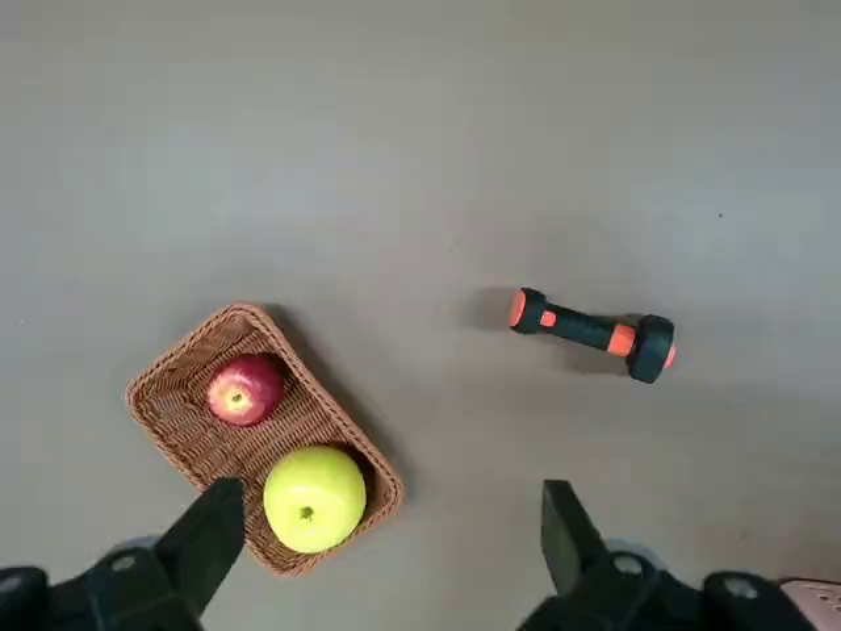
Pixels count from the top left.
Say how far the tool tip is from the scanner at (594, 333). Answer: About 16.5 in from the scanner at (594, 333).
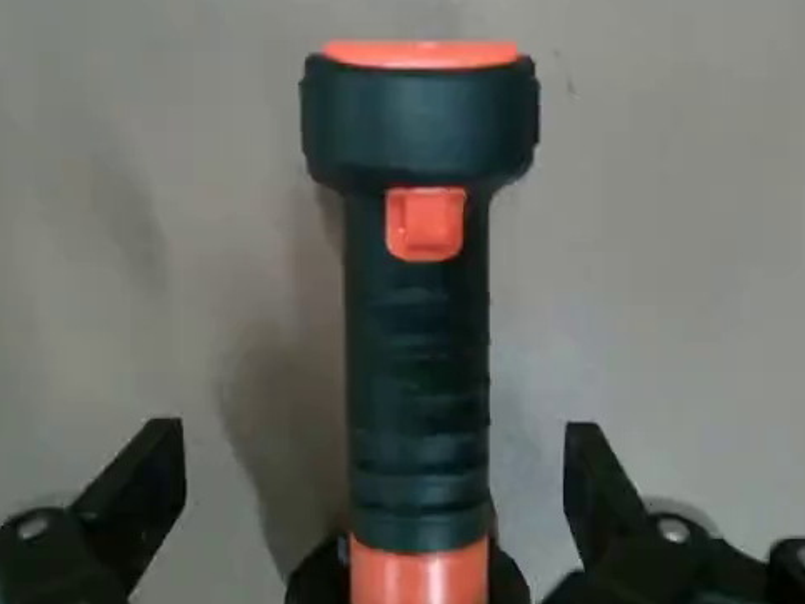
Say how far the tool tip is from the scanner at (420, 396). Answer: About 1.2 in from the scanner at (420, 396).
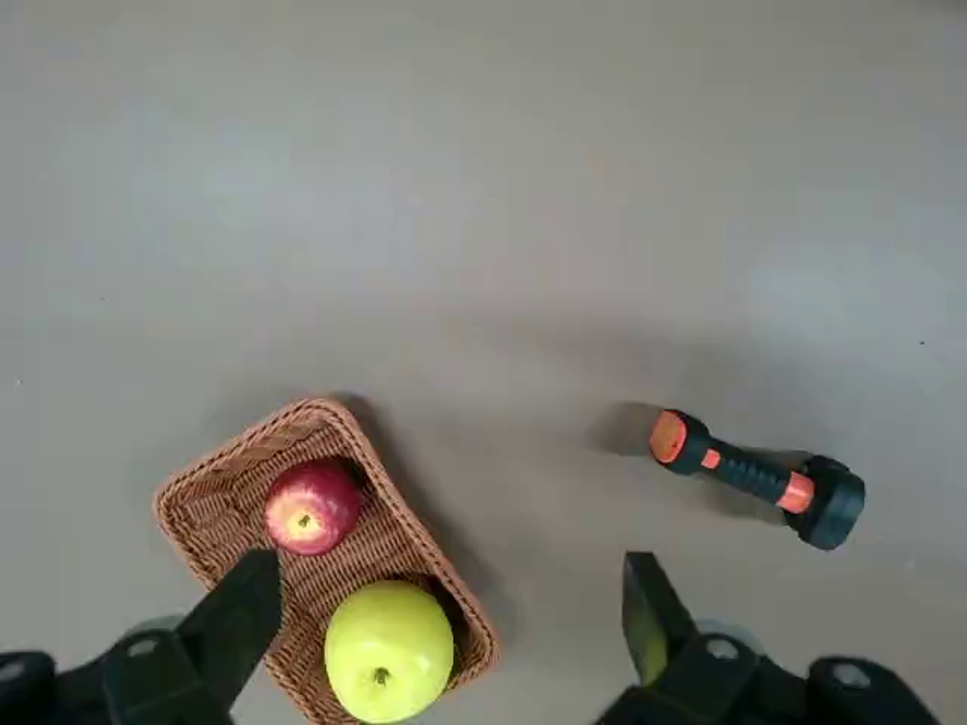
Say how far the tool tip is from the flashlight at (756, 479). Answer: About 16.0 in from the flashlight at (756, 479).
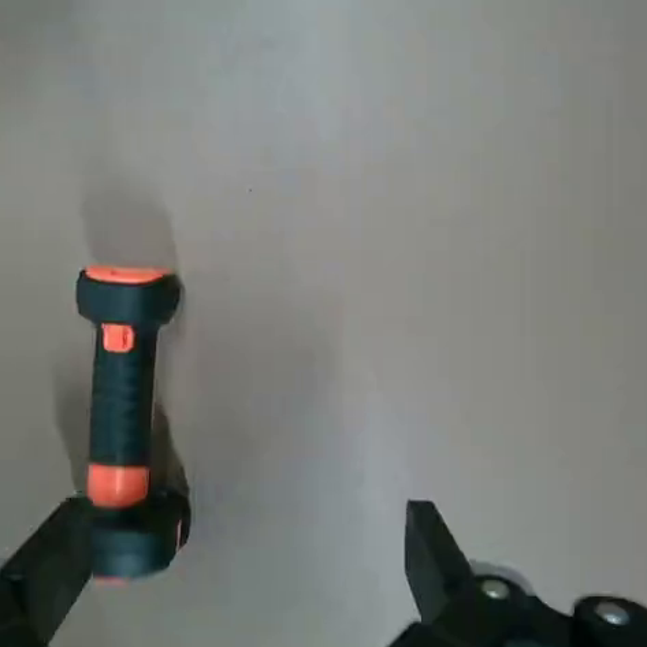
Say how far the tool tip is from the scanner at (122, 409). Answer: About 5.5 in from the scanner at (122, 409).
